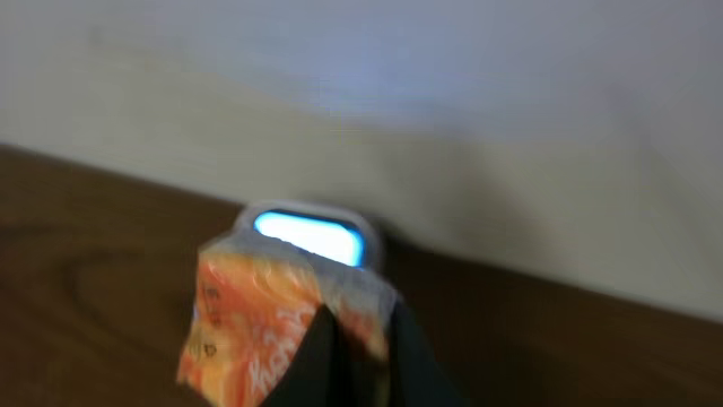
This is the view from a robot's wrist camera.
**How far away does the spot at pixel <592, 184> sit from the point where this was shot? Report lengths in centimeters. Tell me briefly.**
Looking through the camera, the spot at pixel <592, 184> is about 21.4 cm away.

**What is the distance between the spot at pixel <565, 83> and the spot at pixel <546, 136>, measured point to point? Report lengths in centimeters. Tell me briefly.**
Between the spot at pixel <565, 83> and the spot at pixel <546, 136>, the distance is 3.2 cm.

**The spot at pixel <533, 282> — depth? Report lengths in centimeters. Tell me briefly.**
From the lens, the spot at pixel <533, 282> is about 30.0 cm away.

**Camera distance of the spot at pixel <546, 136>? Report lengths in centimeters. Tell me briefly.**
The spot at pixel <546, 136> appears at a camera distance of 19.8 cm.

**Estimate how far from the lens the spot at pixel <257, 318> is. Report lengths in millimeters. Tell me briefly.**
Looking through the camera, the spot at pixel <257, 318> is about 98 mm away.

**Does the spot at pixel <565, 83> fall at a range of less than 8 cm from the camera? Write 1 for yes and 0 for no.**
0

